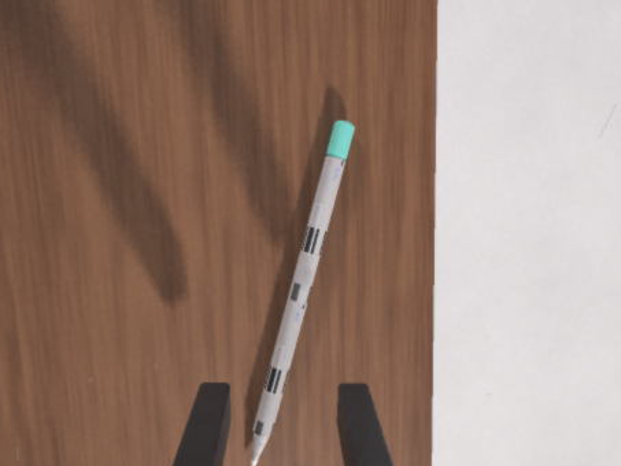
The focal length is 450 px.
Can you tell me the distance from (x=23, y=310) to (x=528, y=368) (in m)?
0.209

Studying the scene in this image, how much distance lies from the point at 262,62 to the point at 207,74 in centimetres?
2.0

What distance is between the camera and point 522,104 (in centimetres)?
19.4

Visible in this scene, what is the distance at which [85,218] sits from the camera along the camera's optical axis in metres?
0.151

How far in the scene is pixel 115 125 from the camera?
0.492ft

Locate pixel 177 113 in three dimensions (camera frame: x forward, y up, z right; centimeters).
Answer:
(15.5, 4.1, -4.6)

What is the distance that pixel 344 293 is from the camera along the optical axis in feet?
0.593

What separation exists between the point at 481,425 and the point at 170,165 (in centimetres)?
17.6

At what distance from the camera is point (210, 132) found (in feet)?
0.521

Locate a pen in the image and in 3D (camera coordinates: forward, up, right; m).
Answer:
[302, 284], at (0.167, -0.019, -0.003)

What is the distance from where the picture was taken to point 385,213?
18.2 centimetres

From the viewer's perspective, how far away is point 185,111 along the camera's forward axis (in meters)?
0.156

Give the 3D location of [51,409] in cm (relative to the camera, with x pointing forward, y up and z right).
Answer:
(15.5, -6.1, -9.0)

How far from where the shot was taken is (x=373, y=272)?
183mm
